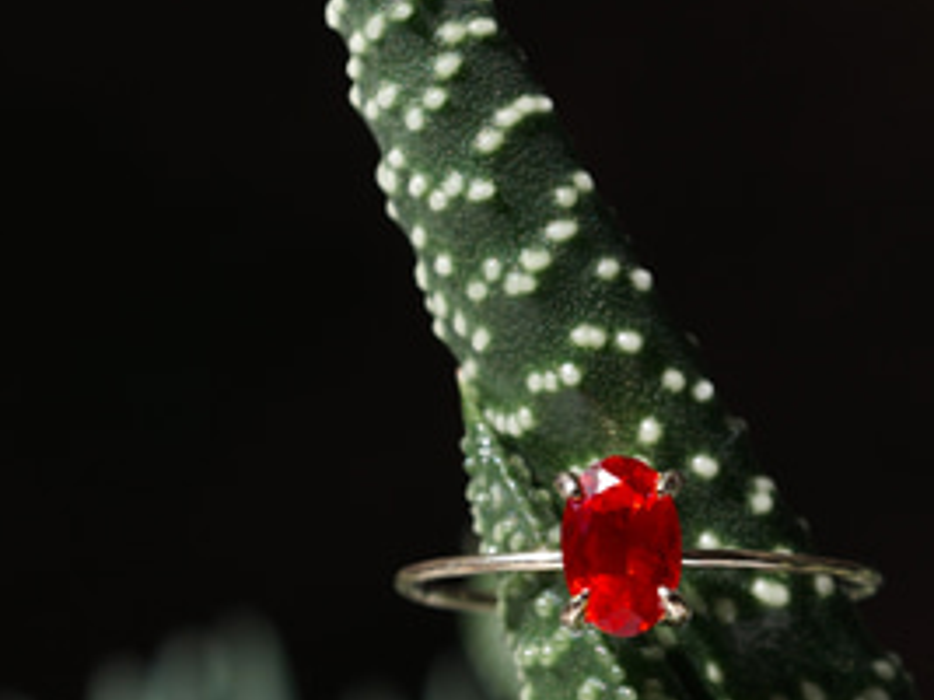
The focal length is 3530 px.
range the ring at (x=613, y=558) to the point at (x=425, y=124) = 1.8cm
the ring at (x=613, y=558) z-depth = 12.9cm
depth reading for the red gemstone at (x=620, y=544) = 12.9cm
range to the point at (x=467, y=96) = 13.0cm
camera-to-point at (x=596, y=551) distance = 12.9cm
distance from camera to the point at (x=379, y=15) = 13.1cm
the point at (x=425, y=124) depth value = 13.1cm
